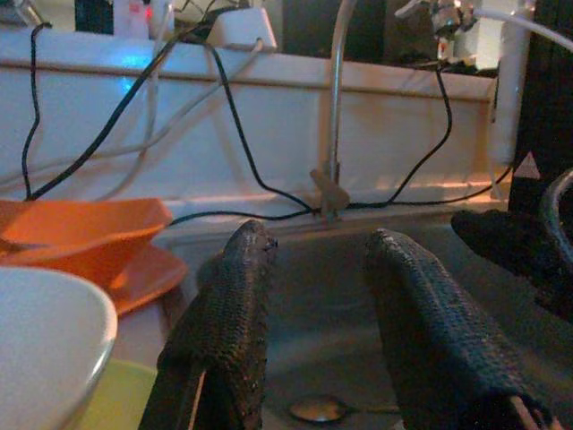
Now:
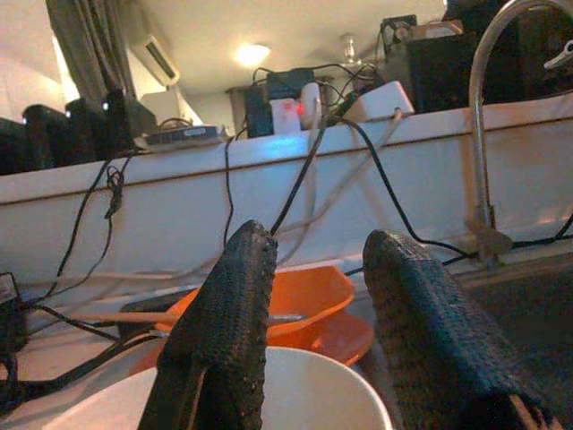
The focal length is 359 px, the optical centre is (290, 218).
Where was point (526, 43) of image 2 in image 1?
[391, 14]
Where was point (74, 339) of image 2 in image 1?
out of view
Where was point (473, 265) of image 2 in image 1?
[314, 219]
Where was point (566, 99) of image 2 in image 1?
[414, 74]
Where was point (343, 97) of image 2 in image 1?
[205, 15]
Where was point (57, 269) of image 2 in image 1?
out of view
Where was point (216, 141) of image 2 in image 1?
[15, 18]
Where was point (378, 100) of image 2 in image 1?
[239, 25]
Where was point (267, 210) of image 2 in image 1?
[90, 128]
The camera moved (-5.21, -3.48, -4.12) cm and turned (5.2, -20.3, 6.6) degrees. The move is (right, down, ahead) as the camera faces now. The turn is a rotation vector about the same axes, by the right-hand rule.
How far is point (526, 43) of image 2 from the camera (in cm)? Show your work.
In image 1: (391, 14)
Lens distortion: small
Corrected for the turn = (391, 14) rotated by (-5.2, 20.3, -6.6) degrees = (513, 7)
Parallax in y = 7 - 43 = -36 px
Pixels from centre = 7 - 218 = -211 px
Depth = (focal length * move down - pixels from centre * move ahead) / parallax = (359 * (-3.48) - (-211) * (-4.12)) / (-36) = (-1249.32 - 869.32) / (-36) = -2118.64 / (-36) = 58.9 cm
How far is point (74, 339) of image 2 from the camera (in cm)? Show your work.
In image 1: out of view, so can't triangulate
Estimated depth ~ 48.2 cm
